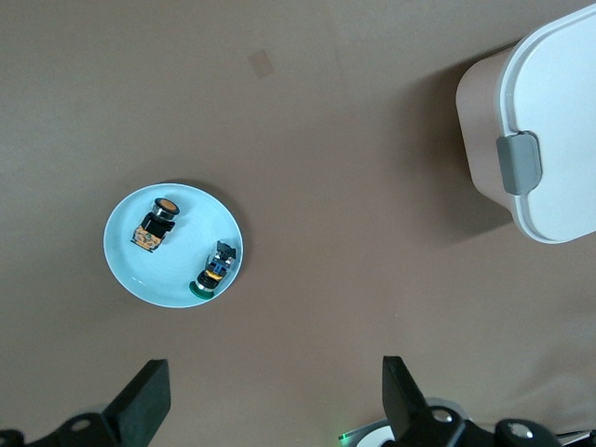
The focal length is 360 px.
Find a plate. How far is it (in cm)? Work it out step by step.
Position in the image: (126, 264)
Edges: (103, 245), (243, 245)
Apparent span = 243 - 103 = 140 px
Actual span ~ 18.9 cm
Distance = focal length * actual span / apparent span = 360 * 18.9 / 140 = 48.6 cm
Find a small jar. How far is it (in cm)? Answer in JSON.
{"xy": [154, 230], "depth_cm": 47.2}
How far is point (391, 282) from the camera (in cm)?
57.7
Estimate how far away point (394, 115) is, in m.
0.490
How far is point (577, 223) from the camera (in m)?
0.402
